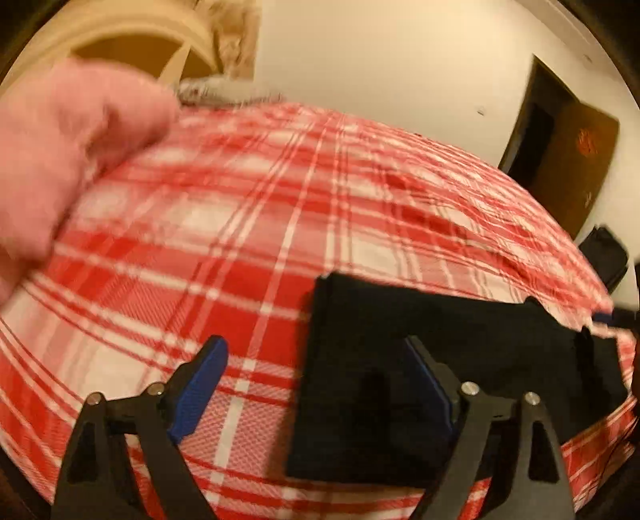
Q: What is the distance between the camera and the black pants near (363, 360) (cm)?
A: 13.3
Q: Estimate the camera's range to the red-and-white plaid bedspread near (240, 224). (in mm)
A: 216
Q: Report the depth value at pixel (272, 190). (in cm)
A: 27.6
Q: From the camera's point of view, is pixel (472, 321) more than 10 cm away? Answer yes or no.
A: yes
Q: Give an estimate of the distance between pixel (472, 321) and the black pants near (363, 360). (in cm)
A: 10.2
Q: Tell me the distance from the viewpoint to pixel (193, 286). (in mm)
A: 158
